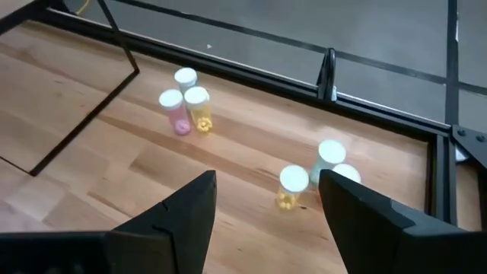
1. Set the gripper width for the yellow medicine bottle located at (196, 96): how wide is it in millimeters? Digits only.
22
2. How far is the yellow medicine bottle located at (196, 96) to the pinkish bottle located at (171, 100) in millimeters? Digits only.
29
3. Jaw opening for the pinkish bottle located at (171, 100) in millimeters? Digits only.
23
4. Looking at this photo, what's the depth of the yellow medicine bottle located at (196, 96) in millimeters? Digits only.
279
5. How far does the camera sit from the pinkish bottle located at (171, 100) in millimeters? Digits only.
278
